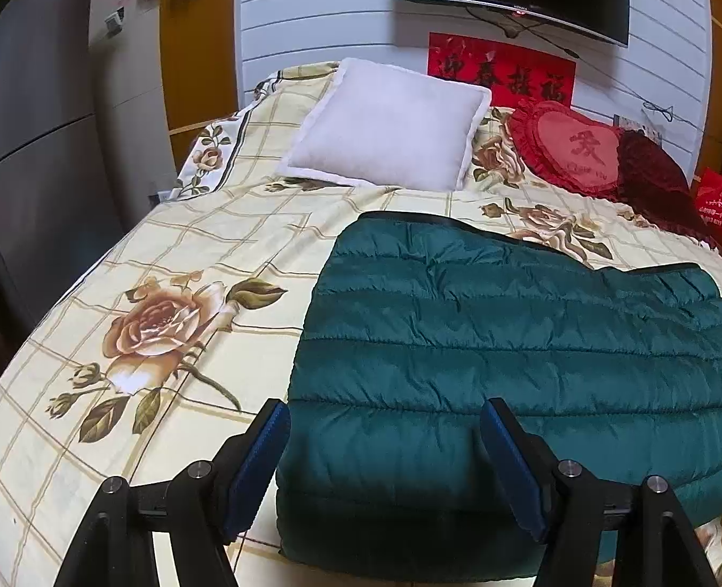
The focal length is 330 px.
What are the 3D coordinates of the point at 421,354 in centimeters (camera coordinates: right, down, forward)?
(3.0, 3.0, 15.9)

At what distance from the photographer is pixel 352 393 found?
14.2 centimetres

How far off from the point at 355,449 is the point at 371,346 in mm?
56

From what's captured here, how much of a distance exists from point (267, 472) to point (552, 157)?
1029mm

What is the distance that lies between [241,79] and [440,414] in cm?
119.9

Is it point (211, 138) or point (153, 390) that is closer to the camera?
point (153, 390)

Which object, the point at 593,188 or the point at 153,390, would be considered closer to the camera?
the point at 153,390

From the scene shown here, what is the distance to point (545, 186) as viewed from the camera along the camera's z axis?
78.6 cm

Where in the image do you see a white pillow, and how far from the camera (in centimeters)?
[386,125], 62.6 centimeters

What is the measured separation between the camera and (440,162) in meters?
0.631

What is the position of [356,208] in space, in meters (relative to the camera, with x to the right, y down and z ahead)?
(-0.009, -0.137, 0.523)

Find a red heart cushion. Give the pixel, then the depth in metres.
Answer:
(568,146), 0.769 metres

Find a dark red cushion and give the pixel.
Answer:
(658, 183)

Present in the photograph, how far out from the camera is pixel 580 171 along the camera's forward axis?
0.766m

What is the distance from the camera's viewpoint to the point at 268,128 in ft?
2.412

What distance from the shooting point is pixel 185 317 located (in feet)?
1.080

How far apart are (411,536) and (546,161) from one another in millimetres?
1004

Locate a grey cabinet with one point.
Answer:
[29,135]

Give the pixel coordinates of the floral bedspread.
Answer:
[162, 290]

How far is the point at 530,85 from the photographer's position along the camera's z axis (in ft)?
2.589

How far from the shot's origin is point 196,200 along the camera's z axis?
58.3 cm

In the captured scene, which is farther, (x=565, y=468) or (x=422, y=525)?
(x=422, y=525)
